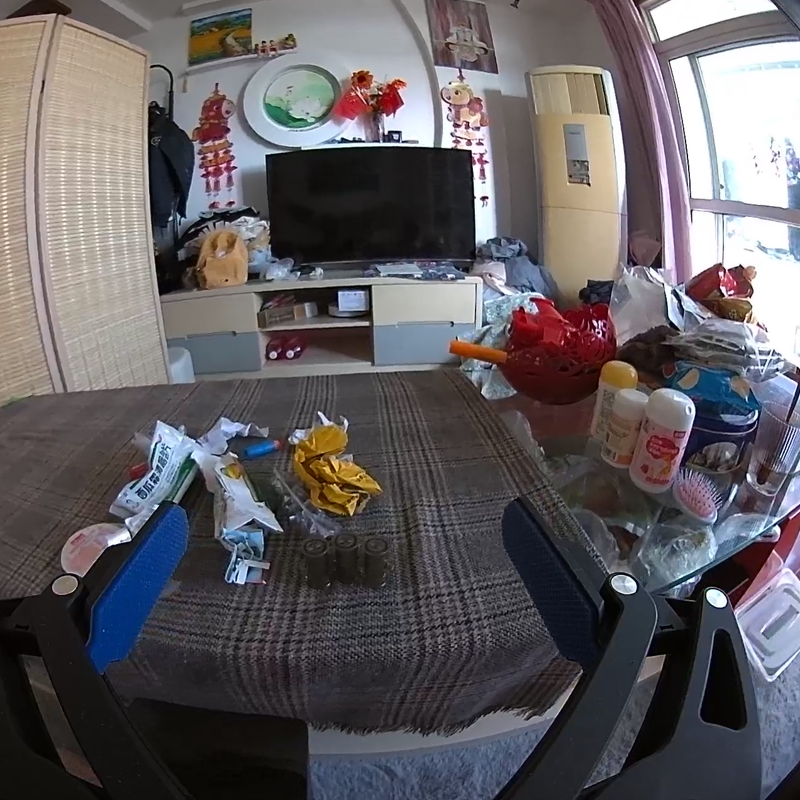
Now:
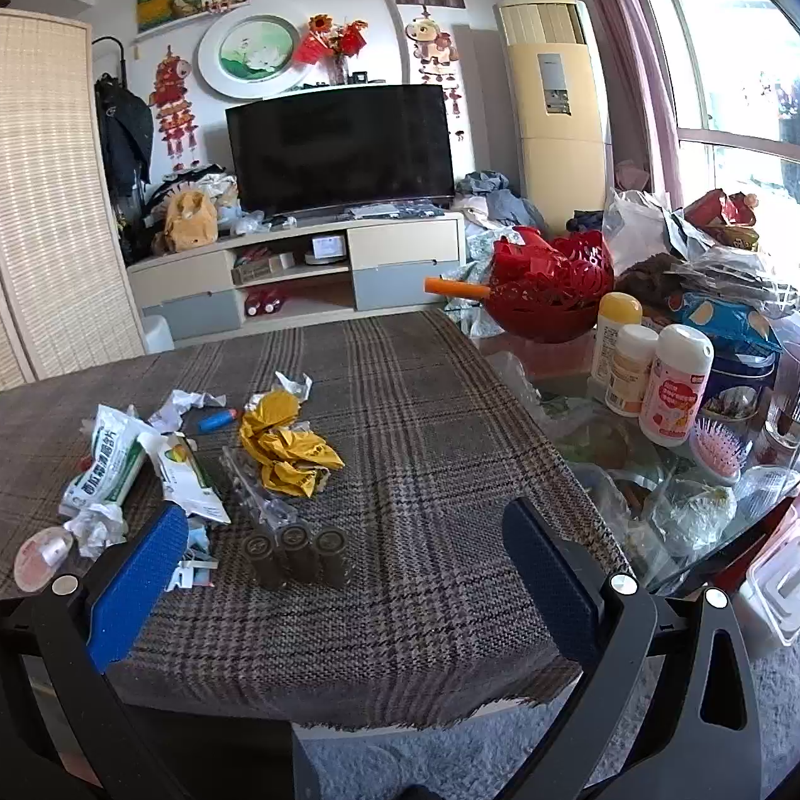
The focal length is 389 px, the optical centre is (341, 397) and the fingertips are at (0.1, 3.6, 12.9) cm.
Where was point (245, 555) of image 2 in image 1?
[295, 558]
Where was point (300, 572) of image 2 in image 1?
[343, 574]
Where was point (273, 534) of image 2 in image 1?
[328, 538]
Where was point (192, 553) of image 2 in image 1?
[245, 554]
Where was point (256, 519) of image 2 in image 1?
[307, 530]
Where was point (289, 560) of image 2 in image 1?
[337, 562]
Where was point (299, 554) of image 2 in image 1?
[348, 555]
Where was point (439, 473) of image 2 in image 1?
[458, 505]
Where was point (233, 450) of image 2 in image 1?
[282, 473]
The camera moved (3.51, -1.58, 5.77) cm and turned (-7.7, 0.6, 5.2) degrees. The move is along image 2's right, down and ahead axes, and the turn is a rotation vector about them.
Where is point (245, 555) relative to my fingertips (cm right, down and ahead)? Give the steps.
Same point in image 1: (295, 558)
Lens distortion: too large to triangulate
Estimated depth ≈ 20.4 cm
Right of the camera ≈ -5.5 cm
Down from the camera ≈ 9.0 cm
Offset = (right, down, depth) − fingertips = (-5.5, 9.0, 20.4) − (0.1, 3.6, 12.9) = (-5.6, 5.4, 7.5) cm
Between the fingers? no
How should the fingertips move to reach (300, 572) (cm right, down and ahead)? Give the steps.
Same point in image 1: (343, 574)
Lens distortion: small
With the camera's turn undone = (343, 574) rotated by (7.7, -0.6, -5.2) degrees = (352, 514)
Parallax in y = 514 − 572 = -58 px
Pixels from centre = 514 − 397 = 117 px
Depth = (focal length × move down − pixels from centre × move ahead) / parallax = (389 × (-1.58) − 117 × 5.77) / (-58) = (-614.62 − 675.09) / (-58) = -1289.71 / (-58) = 22.2 cm
Right of the camera ≈ -2.6 cm
Down from the camera ≈ 10.8 cm
Offset = (right, down, depth) − fingertips = (-2.6, 10.8, 22.2) − (0.1, 3.6, 12.9) = (-2.7, 7.2, 9.3) cm
Between the fingers? no
